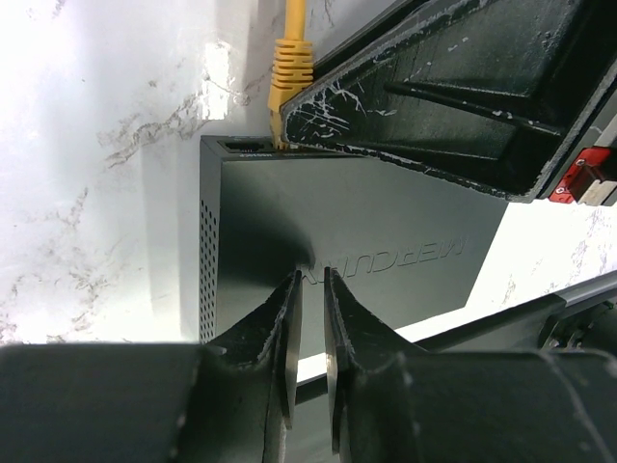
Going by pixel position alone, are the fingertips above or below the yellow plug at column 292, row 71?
Below

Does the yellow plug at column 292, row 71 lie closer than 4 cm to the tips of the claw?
Nope

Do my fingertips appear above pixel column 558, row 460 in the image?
Yep

